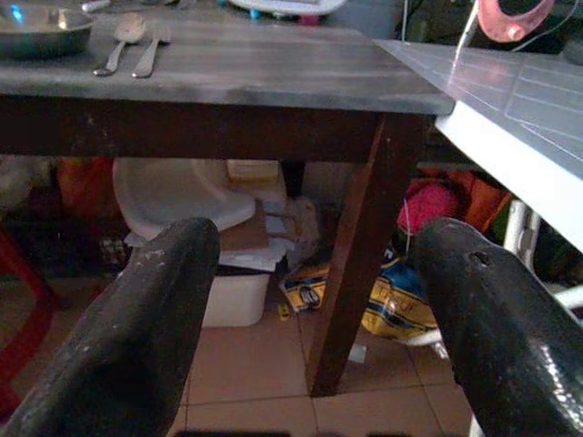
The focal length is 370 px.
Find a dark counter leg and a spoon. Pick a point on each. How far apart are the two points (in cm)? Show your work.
Dark counter leg: pixel (379, 184), depth ≈ 47.8 cm
Spoon: pixel (130, 31), depth ≈ 47.6 cm
Offset across the image ≈ 37.7 cm
Depth offset = 47.8 - 47.6 = 0.2 cm
Distance = sqrt(offset across the image^2 + depth offset^2) = sqrt(37.7^2 + 0.2^2) = 37.7 cm
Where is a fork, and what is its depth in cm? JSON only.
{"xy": [160, 36], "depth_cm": 49.7}
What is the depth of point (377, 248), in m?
0.548
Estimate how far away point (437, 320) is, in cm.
9.0
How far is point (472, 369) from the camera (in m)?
0.073
